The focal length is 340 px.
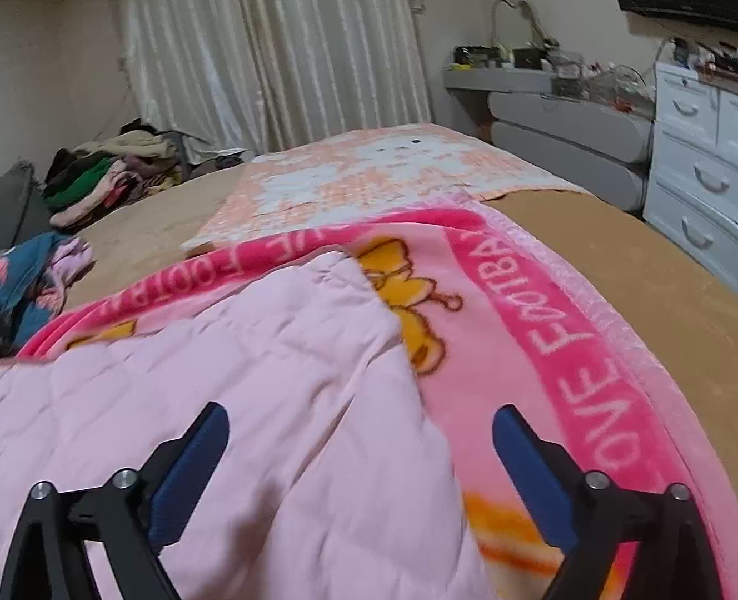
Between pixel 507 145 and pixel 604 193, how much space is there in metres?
0.778

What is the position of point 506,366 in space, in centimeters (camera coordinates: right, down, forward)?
(10.9, 5.2, 25.2)

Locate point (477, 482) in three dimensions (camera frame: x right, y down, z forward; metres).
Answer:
(0.069, 0.113, 0.184)

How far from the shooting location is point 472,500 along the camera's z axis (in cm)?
17.5

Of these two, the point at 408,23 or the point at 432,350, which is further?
the point at 408,23

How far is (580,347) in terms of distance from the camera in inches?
9.68

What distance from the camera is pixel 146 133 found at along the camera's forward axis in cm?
179.9

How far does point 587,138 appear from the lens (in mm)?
1081

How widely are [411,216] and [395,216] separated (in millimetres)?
22

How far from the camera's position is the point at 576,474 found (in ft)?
0.217

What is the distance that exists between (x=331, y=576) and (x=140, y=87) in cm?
282.3

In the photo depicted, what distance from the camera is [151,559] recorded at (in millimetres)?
39

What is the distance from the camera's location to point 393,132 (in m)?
1.200

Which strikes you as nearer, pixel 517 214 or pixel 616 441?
pixel 616 441

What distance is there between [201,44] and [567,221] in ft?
8.393

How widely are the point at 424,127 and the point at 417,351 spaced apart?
1.202 meters

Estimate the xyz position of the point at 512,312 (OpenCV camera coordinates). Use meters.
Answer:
(0.132, 0.010, 0.295)

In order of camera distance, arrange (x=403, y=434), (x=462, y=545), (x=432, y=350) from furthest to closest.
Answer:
(x=432, y=350), (x=403, y=434), (x=462, y=545)

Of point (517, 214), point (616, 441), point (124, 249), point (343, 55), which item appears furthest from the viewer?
point (343, 55)

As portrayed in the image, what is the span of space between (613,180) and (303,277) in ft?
4.241

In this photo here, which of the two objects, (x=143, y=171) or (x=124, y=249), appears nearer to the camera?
(x=124, y=249)

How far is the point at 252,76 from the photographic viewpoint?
6.138ft

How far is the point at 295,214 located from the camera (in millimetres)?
629
